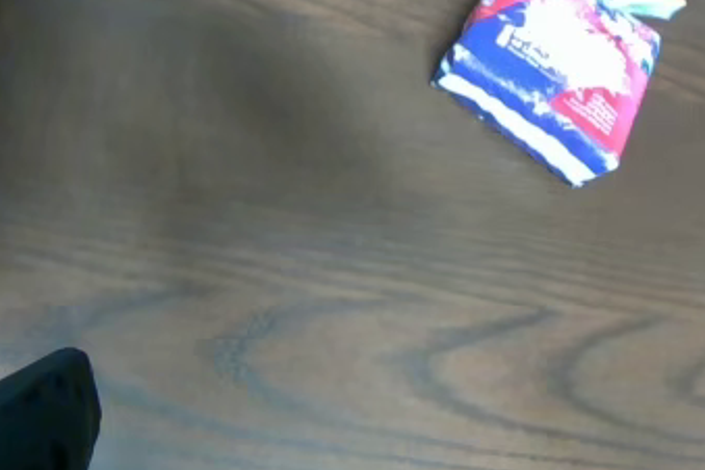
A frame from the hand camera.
The purple-and-red packet at (550,57) sits 18.3 in from the camera.
The real width of the purple-and-red packet at (550,57) is roughly 5.3 in.
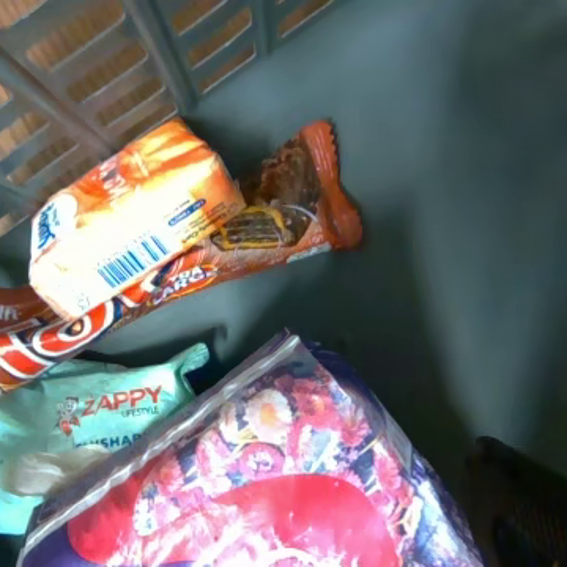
The mint-green pack at (79,415) sits 7.8 in from the camera.
